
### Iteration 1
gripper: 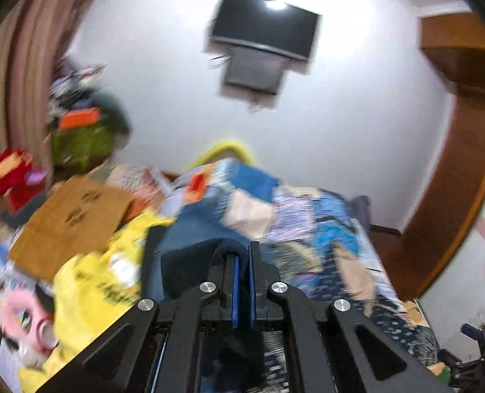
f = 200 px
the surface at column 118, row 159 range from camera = 5 ft
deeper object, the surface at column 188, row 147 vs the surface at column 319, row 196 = the surface at column 188, row 147
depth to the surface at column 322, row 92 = 4 ft

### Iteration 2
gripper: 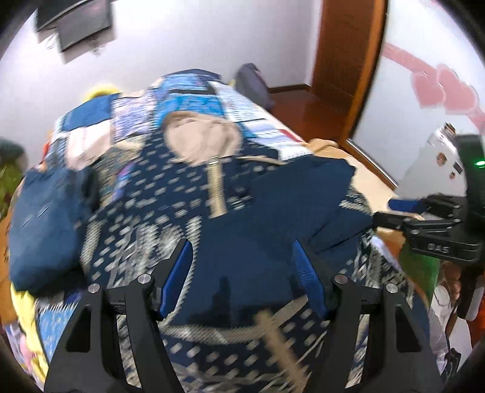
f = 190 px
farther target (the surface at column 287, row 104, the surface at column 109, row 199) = the surface at column 287, row 104
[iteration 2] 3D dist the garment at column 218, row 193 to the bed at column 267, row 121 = 1 ft
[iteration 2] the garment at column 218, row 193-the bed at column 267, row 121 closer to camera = the garment

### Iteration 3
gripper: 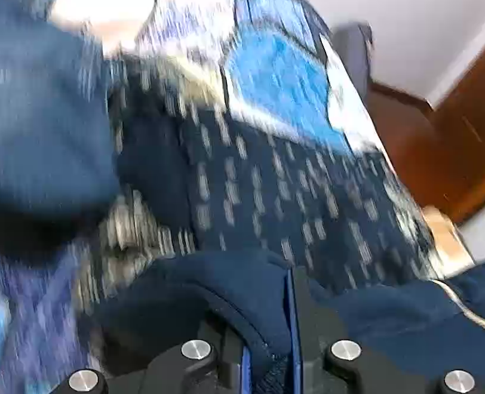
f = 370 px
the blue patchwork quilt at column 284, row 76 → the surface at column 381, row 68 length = 5 ft
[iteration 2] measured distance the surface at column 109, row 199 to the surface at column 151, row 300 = 1 ft
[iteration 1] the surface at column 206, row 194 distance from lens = 2 ft
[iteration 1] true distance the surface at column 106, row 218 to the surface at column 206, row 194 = 1 ft
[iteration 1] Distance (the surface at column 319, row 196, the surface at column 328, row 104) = 3 ft
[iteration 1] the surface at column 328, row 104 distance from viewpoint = 4 ft
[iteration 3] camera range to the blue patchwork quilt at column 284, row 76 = 2 ft
